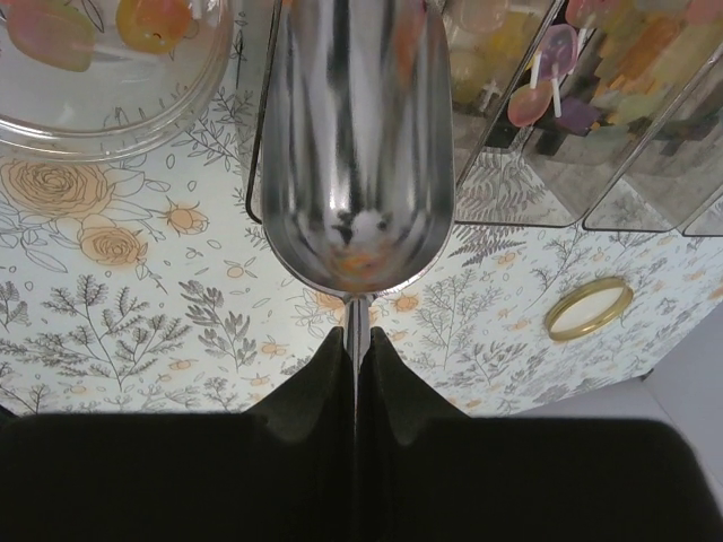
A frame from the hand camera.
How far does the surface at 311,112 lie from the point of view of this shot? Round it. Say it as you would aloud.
Five inches
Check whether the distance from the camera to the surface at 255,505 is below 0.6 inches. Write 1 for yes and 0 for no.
0
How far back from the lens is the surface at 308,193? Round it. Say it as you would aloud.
Five inches
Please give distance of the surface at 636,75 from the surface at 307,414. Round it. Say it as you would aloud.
Ten inches
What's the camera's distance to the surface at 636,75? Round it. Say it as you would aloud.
Nine inches
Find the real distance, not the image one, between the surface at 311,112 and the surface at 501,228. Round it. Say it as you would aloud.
Eight inches
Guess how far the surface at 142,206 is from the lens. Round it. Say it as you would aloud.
Eight inches
